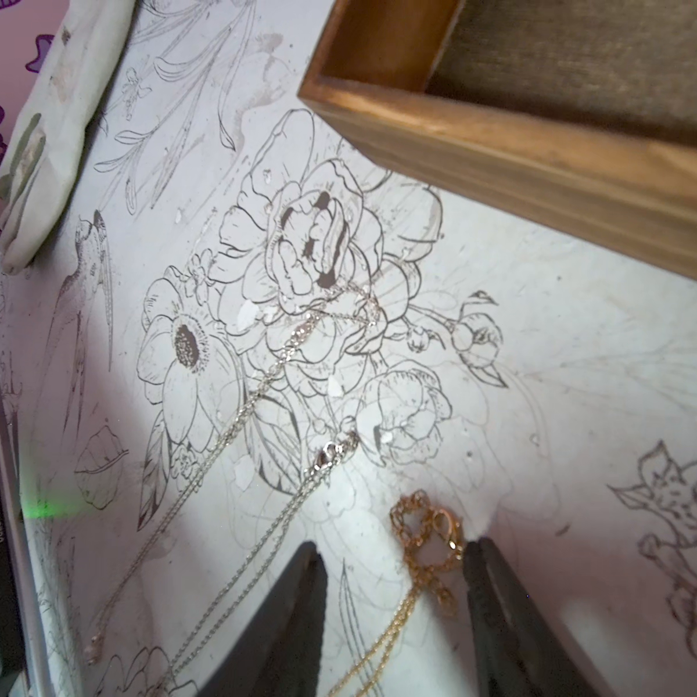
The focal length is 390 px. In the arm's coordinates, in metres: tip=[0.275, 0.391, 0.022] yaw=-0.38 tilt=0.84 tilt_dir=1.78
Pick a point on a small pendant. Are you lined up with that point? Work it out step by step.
Small pendant: pixel (93, 651)
Spot straight below the gripper: (424, 550)
Gap right in the picture: about -0.181 m
Gap up in the picture: about -0.070 m
Picture right, in the arm's axes = (cos(yaw), sin(yaw)) = (cos(-0.38), sin(-0.38)) = (0.929, -0.371)
Picture up, in the arm's axes = (-sin(yaw), cos(yaw)) = (0.371, 0.929)
Move = gap right * picture right + gap up * picture up = -0.181 * (0.929, -0.371) + (-0.070) * (0.371, 0.929) = (-0.194, 0.002) m
Goal = tip + move = (0.275, 0.391) + (-0.194, 0.002) = (0.081, 0.393) m
Distance to move = sqrt((-0.194)^2 + 0.002^2) = 0.194 m
Lined up (within 0.02 m)? 0.194 >= 0.02, so no
